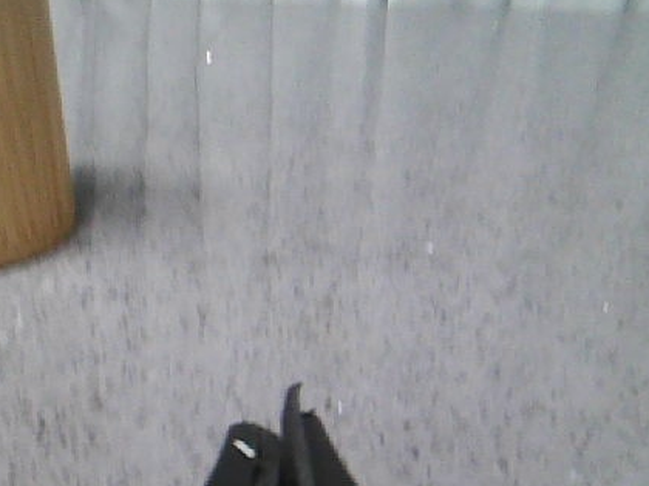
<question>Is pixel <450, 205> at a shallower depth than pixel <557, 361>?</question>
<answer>No.</answer>
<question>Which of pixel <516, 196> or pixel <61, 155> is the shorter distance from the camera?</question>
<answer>Pixel <61, 155>.</answer>
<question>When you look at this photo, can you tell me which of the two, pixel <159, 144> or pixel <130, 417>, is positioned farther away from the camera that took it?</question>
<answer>Pixel <159, 144>.</answer>
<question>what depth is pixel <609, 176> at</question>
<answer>Roughly 15.5 in.</answer>
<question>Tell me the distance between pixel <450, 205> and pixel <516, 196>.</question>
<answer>Roughly 1.4 in.</answer>
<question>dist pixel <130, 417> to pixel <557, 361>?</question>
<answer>Roughly 5.4 in.</answer>
